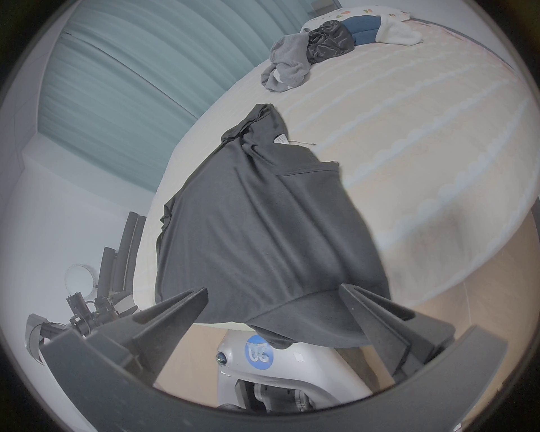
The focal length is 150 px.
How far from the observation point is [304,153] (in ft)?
0.66

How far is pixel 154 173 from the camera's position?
1.90 metres

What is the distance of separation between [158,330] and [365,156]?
23.2 cm

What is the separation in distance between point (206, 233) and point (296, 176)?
8.28 inches

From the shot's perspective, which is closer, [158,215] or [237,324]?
[237,324]

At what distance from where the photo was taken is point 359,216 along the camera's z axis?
0.434ft

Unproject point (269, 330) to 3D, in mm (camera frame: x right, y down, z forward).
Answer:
(-1, 131, 142)

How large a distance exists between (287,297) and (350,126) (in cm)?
24.2

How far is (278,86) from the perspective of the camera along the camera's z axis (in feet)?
1.08

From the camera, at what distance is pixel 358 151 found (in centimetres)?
15.8

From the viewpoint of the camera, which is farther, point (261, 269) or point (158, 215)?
point (158, 215)

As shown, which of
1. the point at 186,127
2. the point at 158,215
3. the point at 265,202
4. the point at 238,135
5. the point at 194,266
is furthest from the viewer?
the point at 186,127

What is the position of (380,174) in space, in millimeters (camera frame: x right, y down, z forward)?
(123, -47, 134)

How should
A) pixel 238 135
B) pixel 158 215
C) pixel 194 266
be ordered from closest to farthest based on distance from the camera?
pixel 194 266
pixel 238 135
pixel 158 215

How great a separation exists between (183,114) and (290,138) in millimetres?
1763

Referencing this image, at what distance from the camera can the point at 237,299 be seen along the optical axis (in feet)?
0.60

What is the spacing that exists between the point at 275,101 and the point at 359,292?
1.426ft

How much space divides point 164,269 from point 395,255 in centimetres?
51.2

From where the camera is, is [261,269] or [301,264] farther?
[261,269]

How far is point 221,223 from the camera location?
0.857 ft

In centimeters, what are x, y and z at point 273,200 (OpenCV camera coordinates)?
(0.5, -2.3, 20.5)

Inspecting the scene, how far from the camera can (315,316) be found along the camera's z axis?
0.383ft

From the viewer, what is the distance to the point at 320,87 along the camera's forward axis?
247mm
